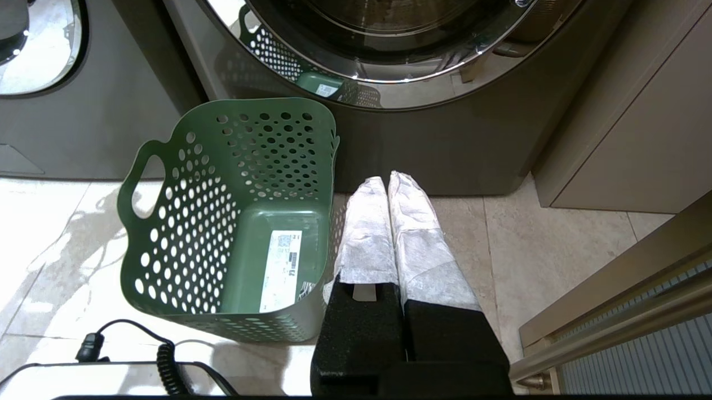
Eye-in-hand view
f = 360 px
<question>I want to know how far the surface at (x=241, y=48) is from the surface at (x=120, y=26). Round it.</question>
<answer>21 cm.</answer>
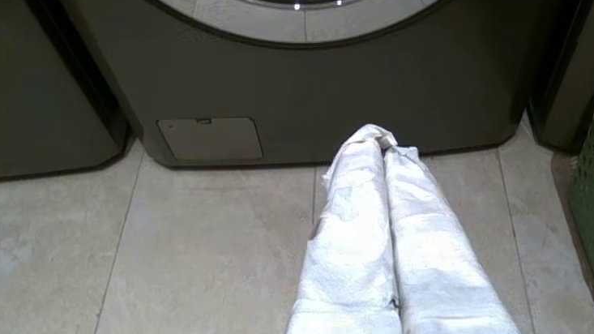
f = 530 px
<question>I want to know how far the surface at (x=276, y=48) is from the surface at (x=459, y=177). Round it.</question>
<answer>41 cm.</answer>
